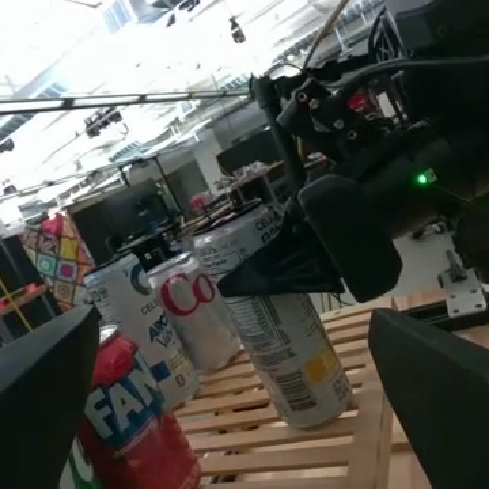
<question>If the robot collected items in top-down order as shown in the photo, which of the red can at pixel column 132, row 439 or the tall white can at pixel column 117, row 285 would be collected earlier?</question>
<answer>the tall white can</answer>
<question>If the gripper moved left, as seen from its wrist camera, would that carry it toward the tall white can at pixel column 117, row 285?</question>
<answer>yes</answer>
